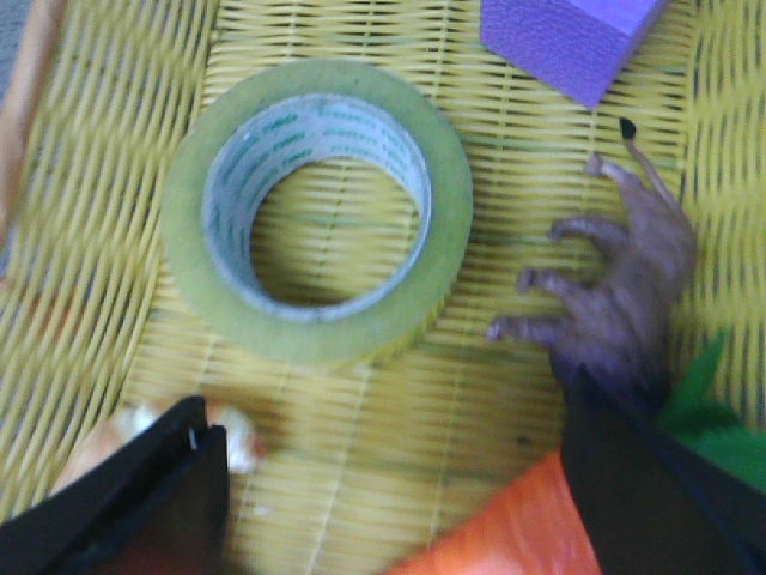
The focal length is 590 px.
Give the 3D distance separating the purple block at (570, 36) and the tape at (454, 229). Use millimetres. -> 89 mm
What's the grasp width for the tape? Use millimetres. -> 111 mm
What is the depth value of the purple block? Use millimetres. -> 223 mm
Where along the depth axis is the tape, counting from the camera? Use millimetres. -> 203 mm
